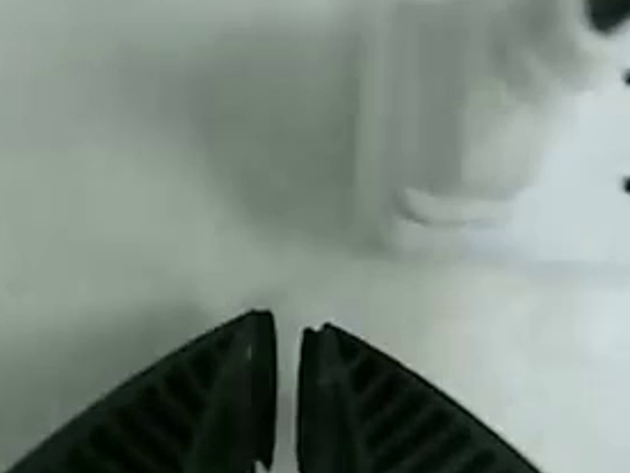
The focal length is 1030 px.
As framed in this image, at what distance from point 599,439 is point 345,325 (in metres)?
0.036

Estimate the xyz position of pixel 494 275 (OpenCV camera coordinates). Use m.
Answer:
(0.024, 0.005, 0.136)

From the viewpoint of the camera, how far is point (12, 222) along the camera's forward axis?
134mm

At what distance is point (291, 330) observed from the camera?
0.438 feet

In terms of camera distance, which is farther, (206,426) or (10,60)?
(10,60)

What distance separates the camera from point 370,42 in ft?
0.451

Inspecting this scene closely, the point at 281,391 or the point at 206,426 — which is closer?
the point at 206,426

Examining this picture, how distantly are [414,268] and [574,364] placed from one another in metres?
0.024

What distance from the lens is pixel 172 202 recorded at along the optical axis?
0.441 ft

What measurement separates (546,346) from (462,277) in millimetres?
14

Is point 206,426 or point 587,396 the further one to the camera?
point 587,396

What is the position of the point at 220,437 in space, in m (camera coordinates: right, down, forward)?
(-0.010, 0.022, 0.115)

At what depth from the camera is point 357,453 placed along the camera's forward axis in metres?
0.107

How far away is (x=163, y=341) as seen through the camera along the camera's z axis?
0.133 m

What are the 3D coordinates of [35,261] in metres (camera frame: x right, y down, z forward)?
(-0.036, 0.003, 0.134)

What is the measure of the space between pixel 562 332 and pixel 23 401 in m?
0.070

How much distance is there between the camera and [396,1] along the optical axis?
13.8cm

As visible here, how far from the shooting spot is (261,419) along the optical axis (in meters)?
0.125

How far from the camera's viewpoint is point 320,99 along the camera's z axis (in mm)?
137

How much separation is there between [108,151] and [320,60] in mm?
31
